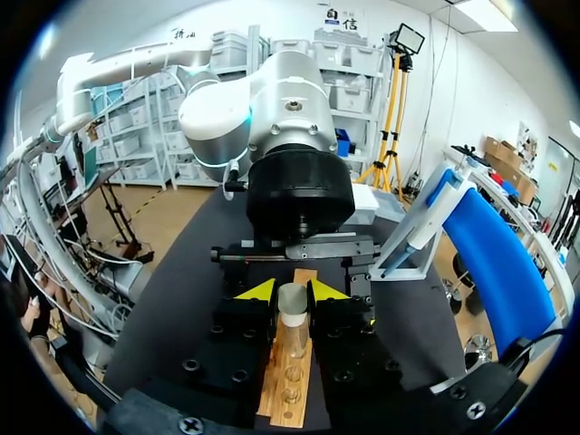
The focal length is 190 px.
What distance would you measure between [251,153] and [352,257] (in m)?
0.14

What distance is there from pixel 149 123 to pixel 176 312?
2.38 m

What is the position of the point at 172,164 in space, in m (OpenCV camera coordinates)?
(-1.603, -0.625, 2.105)

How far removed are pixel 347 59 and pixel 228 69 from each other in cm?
108.2

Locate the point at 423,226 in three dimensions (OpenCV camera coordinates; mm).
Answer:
(169, 19, 208)

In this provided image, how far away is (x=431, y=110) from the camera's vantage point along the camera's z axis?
168.8cm

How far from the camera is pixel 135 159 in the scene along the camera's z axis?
2280 mm

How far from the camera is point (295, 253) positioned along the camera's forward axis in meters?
0.15

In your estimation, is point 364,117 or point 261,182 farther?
point 364,117

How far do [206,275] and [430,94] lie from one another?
272.9 cm

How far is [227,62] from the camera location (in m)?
1.30

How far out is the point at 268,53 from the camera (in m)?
1.50

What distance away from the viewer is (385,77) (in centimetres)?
120.7

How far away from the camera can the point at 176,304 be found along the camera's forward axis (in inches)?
11.72

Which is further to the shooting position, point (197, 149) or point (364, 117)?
point (364, 117)

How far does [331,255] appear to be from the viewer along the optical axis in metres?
0.15

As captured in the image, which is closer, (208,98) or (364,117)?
(208,98)
